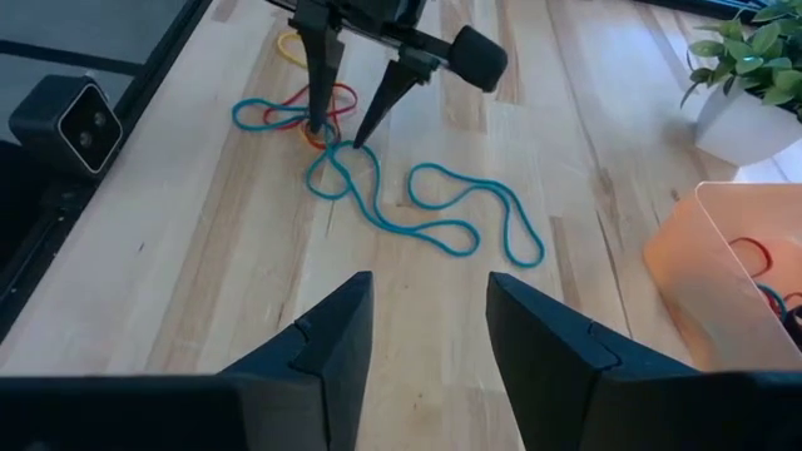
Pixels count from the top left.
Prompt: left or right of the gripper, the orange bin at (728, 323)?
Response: right

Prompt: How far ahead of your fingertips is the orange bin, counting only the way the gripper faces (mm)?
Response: 110 mm

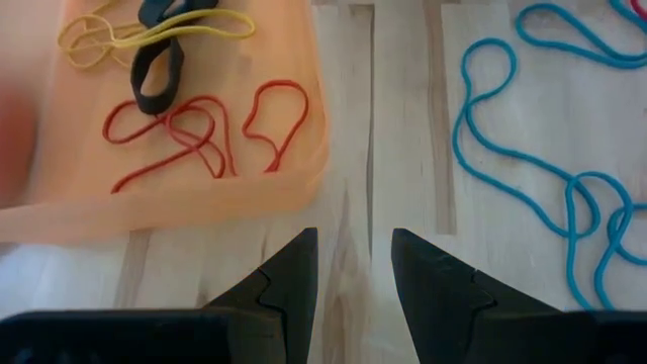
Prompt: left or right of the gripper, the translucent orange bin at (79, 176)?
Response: left

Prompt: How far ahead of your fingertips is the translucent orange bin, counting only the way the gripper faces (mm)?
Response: 82 mm

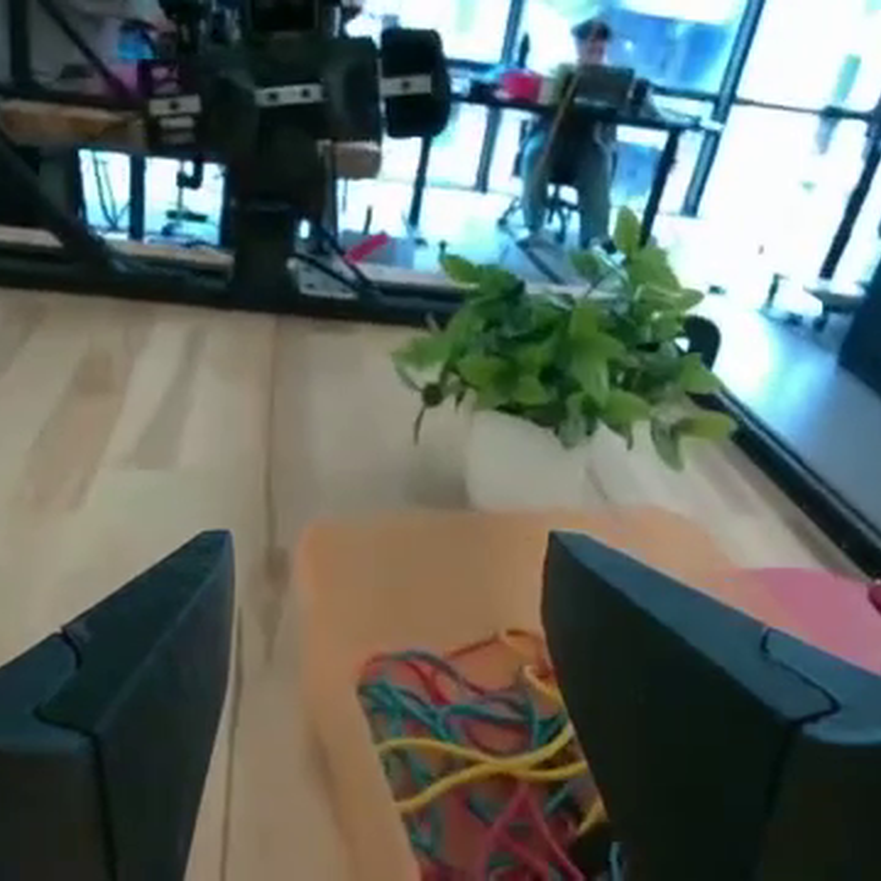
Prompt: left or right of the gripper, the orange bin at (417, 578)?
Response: right

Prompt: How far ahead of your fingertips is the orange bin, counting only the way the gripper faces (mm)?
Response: 209 mm

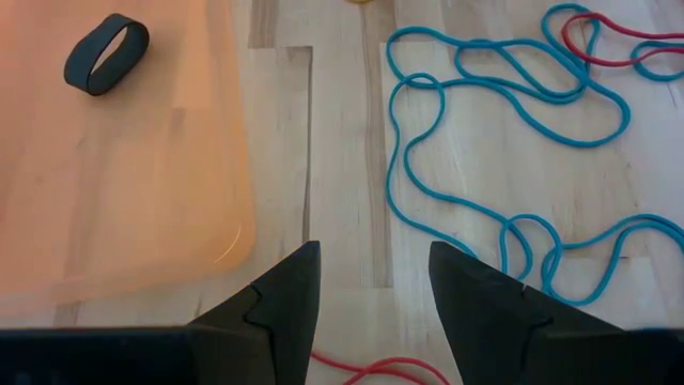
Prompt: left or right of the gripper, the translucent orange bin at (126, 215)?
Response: left

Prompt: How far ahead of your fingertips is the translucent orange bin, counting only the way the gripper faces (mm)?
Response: 80 mm

